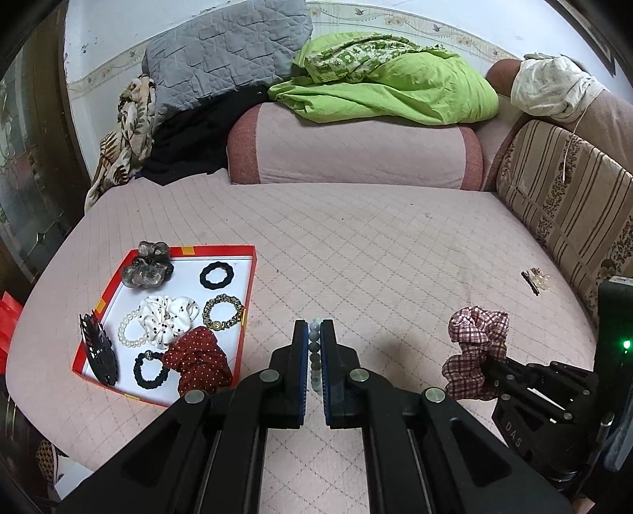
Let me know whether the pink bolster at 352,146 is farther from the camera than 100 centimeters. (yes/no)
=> no
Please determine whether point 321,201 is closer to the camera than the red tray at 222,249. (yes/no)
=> no
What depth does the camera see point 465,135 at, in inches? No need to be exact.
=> about 23 inches
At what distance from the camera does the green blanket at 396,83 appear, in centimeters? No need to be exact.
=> about 51 centimeters
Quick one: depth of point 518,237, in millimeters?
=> about 470 millimeters
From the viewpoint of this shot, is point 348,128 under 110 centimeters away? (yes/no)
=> yes
